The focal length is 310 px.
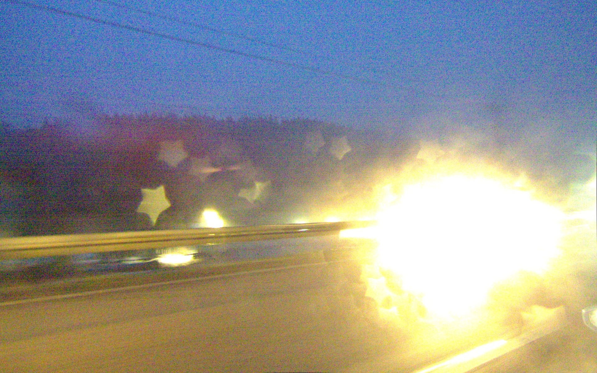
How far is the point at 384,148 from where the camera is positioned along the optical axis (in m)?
9.94

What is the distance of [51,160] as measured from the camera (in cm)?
1806

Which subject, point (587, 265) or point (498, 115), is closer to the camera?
point (587, 265)

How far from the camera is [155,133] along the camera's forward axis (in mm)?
22110

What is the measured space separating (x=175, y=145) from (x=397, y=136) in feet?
56.9

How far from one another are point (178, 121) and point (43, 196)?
919 cm

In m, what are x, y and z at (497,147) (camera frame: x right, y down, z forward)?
(11.70, -2.35, 18.17)

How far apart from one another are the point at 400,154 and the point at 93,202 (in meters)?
19.5

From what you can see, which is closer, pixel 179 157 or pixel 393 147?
pixel 393 147

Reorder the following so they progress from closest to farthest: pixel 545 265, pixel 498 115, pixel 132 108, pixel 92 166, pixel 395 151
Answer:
pixel 545 265 → pixel 395 151 → pixel 498 115 → pixel 132 108 → pixel 92 166

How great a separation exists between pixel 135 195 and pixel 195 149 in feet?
19.6

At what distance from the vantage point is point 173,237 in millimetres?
5683

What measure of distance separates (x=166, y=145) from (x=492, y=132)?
21564mm

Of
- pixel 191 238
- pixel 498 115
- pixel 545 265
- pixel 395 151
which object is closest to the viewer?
pixel 191 238

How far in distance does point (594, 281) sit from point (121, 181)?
23268 mm

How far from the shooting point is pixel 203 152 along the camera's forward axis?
22.4 meters

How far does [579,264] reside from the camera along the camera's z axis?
6.36m

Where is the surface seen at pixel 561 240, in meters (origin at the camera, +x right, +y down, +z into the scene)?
(5.24, 1.00, 6.17)

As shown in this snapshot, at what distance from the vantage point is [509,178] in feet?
21.7

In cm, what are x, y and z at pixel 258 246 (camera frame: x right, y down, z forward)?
(-371, 482, 2657)

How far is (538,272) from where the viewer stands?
5.72 meters

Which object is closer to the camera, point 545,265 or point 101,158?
point 545,265

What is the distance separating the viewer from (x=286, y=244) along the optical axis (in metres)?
27.8
